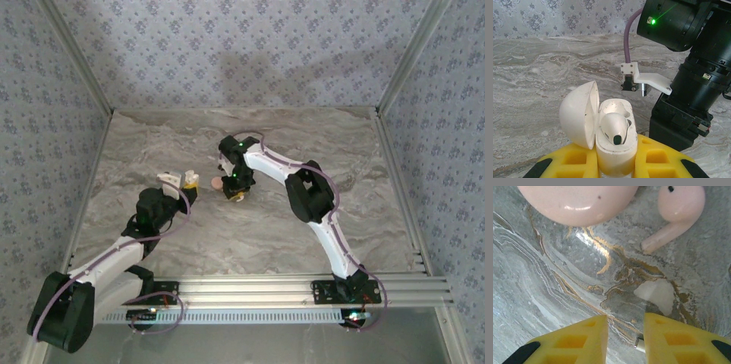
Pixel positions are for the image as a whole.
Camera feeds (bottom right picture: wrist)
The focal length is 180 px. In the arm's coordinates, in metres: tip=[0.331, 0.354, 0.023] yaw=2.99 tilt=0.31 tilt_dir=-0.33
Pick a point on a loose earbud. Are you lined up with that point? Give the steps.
Loose earbud: pixel (677, 202)
Where the gripper would land: (628, 314)
Error right in the image ≈ 0.021 m
Error up in the image ≈ 0.062 m
Image right, in the arm's axes = (cos(yaw), sin(yaw)) = (cos(2.99), sin(2.99)) = (-0.989, 0.151)
Image up, in the arm's axes = (-sin(yaw), cos(yaw)) = (-0.151, -0.989)
Move = error right × image right + error up × image up = 0.021 × (-0.989, 0.151) + 0.062 × (-0.151, -0.989) = (-0.030, -0.058) m
Target = tip + move = (0.331, 0.354) + (-0.030, -0.058) = (0.301, 0.296) m
Distance to move = √((-0.030)² + (-0.058)²) = 0.065 m
Lined up (within 0.02 m)? 0.065 ≥ 0.02, so no
